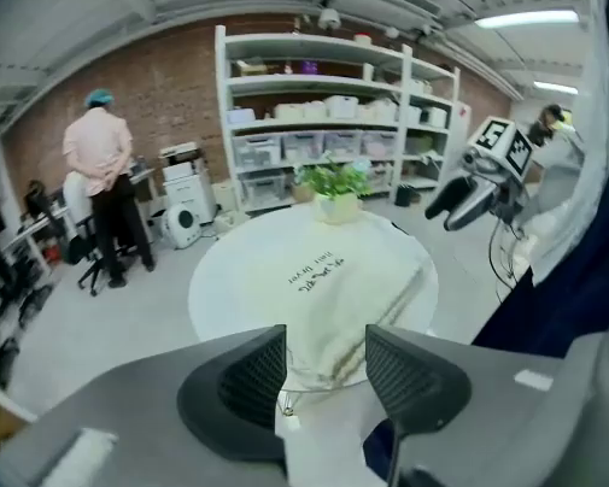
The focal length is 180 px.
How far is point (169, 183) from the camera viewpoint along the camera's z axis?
163.6 cm

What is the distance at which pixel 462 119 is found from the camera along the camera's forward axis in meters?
1.817

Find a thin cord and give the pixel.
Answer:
(288, 400)

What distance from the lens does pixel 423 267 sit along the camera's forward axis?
312 mm

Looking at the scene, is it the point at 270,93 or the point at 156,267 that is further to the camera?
the point at 270,93

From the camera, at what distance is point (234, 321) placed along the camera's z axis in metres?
0.263

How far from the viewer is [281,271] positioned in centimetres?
34.4

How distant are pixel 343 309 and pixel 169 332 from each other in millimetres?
1181

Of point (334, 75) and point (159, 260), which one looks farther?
point (334, 75)

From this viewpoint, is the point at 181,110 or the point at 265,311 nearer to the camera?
the point at 265,311

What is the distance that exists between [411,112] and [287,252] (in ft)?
7.892

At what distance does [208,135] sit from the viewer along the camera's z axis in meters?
1.893

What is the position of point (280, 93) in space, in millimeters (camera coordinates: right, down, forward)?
(-321, -1742, 1757)

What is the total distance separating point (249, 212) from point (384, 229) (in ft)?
6.324

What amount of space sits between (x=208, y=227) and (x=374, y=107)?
226.6 cm

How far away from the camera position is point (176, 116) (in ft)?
5.458

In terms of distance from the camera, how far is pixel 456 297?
0.916 metres

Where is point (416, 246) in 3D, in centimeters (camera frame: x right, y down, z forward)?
(25.5, 0.8, 36.8)
